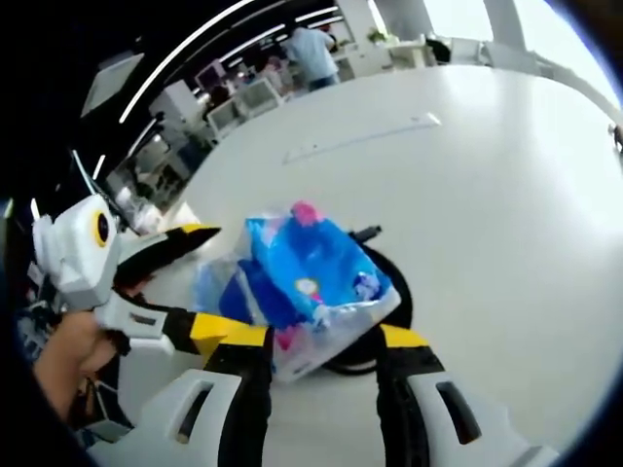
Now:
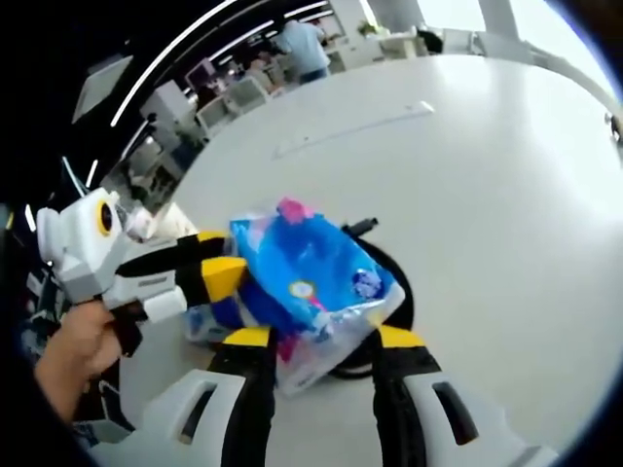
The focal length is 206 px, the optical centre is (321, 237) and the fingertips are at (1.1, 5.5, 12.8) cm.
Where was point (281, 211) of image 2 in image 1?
[295, 213]
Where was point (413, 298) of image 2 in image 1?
[412, 301]
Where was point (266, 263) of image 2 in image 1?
[277, 259]
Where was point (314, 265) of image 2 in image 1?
[321, 265]
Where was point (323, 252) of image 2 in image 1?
[330, 254]
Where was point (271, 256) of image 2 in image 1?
[282, 254]
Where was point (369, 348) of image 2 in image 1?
[371, 346]
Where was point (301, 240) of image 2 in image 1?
[310, 242]
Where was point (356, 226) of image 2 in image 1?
[361, 232]
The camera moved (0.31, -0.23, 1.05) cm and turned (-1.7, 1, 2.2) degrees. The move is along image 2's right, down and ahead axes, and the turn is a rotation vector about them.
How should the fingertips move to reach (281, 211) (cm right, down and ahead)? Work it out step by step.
Match in image 1: (295, 213)
Lens distortion: small
Without the rotation = (295, 213) rotated by (1.7, -1, -2.2) degrees = (290, 208)
Parallax in x = 290 - 281 = 9 px, too small to triangulate
Estimated depth ≈ 17.2 cm
Right of the camera = (x - centre x) × depth / focal length = (281 - 321) × 17.2 / 206 = -3.3 cm
Down from the camera = (y - centre y) × depth / focal length = (211 - 237) × 17.2 / 206 = -2.2 cm
Offset = (right, down, depth) - fingertips = (-3.3, -2.2, 17.2) - (1.1, 5.5, 12.8) = (-4.4, -7.7, 4.4) cm
If I closed now, would that point be between the fingertips? no
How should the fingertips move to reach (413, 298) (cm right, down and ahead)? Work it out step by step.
Match in image 1: (412, 301)
Lens distortion: small
Without the rotation = (412, 301) rotated by (1.7, -1, -2.2) degrees = (409, 291)
Parallax in y = 291 - 298 = -7 px, too small to triangulate
Estimated depth ≈ 13.6 cm
Right of the camera ≈ 6.8 cm
Down from the camera ≈ 4.5 cm
Offset = (right, down, depth) - fingertips = (6.8, 4.5, 13.6) - (1.1, 5.5, 12.8) = (5.7, -1.0, 0.8) cm
If I closed now, would that point be between the fingertips? no
